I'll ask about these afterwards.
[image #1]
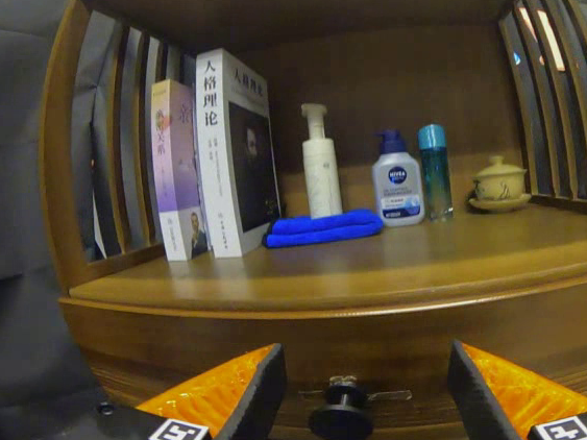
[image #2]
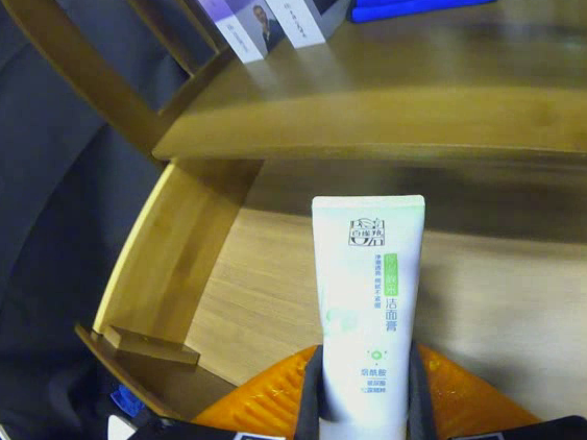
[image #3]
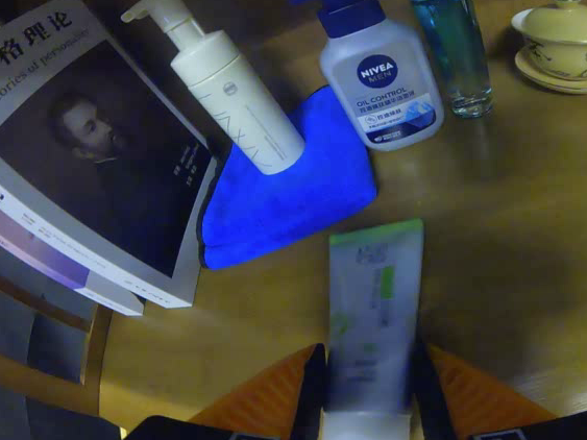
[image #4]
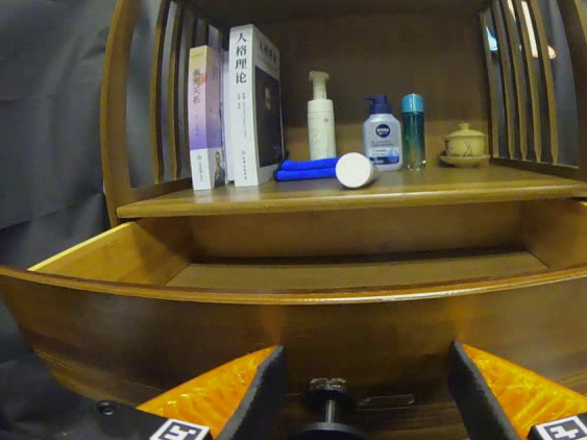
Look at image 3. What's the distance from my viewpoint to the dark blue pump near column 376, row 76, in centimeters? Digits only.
17.6

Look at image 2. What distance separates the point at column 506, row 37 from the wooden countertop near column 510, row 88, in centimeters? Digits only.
7.4

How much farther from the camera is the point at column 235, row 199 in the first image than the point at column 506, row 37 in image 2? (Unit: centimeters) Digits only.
19.6

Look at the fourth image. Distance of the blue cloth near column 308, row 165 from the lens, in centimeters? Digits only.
49.1

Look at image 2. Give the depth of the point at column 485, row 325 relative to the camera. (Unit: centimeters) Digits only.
20.3

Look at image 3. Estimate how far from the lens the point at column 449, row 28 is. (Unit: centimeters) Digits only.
15.2

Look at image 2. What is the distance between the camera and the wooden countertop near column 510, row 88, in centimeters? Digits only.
14.6

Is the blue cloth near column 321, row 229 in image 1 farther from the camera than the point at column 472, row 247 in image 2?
Yes

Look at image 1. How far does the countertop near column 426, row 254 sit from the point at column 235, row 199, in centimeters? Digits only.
21.0

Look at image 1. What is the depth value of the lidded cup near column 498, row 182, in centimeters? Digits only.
37.3

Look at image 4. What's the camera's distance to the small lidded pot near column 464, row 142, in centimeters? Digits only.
48.3

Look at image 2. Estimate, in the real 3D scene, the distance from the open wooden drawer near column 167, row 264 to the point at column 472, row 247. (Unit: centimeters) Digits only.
27.7

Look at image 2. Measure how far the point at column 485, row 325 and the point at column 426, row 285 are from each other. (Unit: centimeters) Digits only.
5.8

